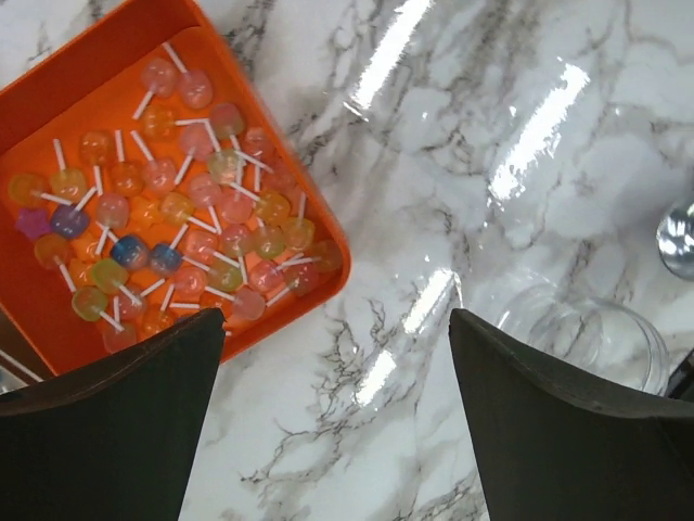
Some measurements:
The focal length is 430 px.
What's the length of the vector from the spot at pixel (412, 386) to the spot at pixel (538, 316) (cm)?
10.3 cm.
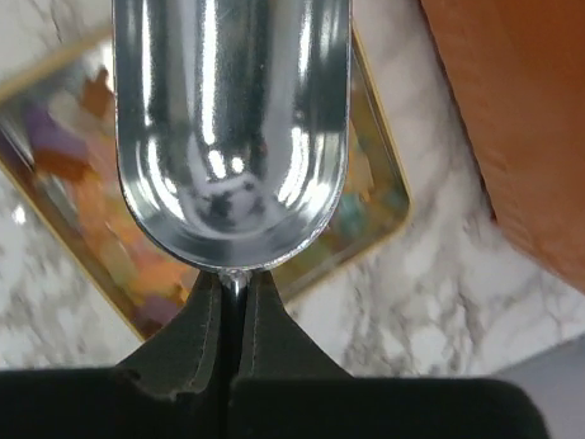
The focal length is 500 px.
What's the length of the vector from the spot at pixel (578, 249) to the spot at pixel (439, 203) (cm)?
10.9 cm.
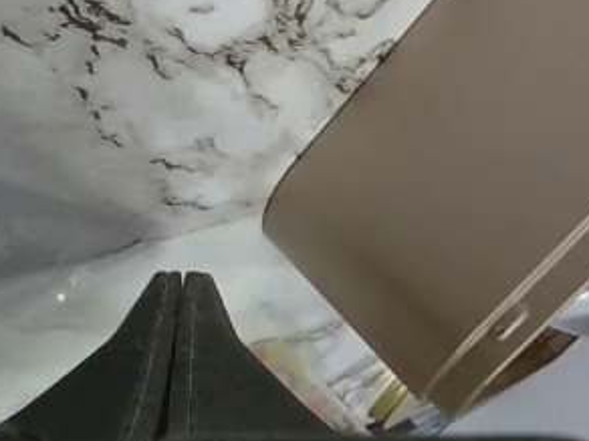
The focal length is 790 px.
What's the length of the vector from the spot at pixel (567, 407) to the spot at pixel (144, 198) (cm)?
80.5 cm.
